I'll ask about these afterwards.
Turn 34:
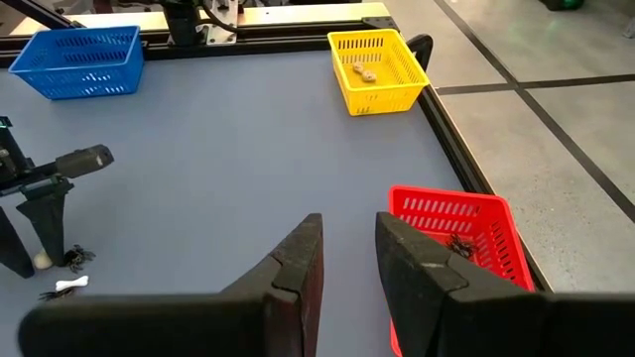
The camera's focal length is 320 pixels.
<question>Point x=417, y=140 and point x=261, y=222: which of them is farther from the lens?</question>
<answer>point x=417, y=140</answer>
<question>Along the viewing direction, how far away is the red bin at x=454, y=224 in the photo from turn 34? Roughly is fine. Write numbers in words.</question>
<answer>thirty-three centimetres</answer>
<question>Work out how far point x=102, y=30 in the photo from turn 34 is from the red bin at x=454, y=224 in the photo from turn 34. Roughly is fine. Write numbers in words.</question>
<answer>sixty-one centimetres</answer>
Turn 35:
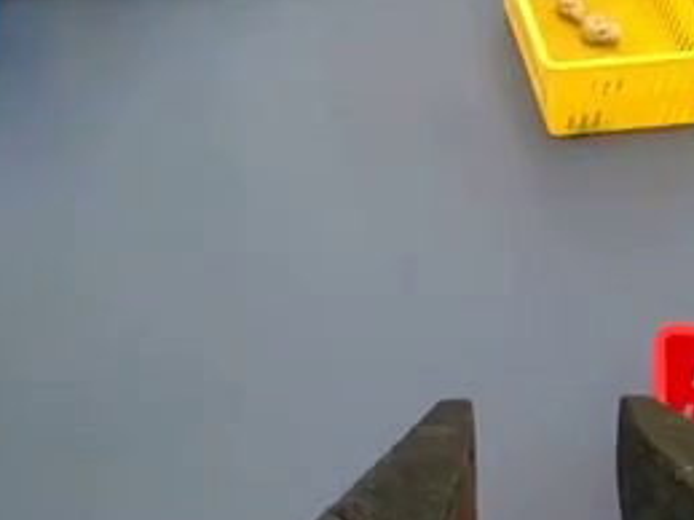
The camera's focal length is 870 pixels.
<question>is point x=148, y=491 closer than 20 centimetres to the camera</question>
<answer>no</answer>
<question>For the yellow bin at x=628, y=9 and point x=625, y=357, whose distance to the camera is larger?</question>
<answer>the yellow bin at x=628, y=9</answer>
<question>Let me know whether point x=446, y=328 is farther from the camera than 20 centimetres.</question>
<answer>yes</answer>
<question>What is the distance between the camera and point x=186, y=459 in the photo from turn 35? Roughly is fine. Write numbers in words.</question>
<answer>thirty-five centimetres</answer>
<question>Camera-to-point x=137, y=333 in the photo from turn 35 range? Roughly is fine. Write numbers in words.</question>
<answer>thirty-nine centimetres</answer>
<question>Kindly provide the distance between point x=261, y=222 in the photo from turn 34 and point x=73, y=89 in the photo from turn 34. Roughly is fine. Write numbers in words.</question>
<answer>thirty-seven centimetres</answer>
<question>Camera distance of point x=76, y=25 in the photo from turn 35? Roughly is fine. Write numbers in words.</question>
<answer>fifty-seven centimetres</answer>
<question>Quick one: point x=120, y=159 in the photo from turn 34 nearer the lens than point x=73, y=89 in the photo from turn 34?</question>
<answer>yes</answer>
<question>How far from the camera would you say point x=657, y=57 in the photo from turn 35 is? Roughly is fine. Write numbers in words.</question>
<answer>forty-two centimetres</answer>
